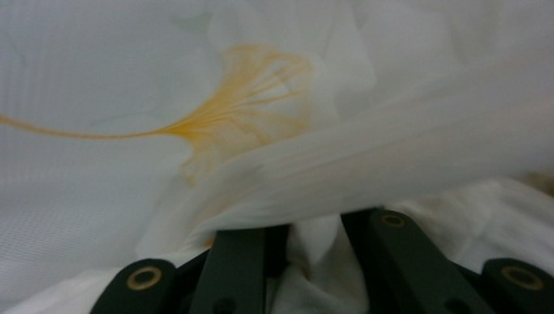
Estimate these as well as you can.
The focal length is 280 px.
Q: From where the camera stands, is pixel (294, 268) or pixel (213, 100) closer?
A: pixel (294, 268)
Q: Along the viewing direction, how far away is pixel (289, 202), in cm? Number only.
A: 8.7
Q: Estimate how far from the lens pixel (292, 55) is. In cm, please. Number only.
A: 19.9
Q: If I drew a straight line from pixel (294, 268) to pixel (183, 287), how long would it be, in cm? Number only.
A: 3.2
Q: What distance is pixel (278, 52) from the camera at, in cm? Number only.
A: 19.9
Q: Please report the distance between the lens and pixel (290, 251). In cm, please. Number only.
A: 8.5
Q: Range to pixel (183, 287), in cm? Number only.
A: 6.6
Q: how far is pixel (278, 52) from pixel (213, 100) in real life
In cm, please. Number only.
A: 5.7
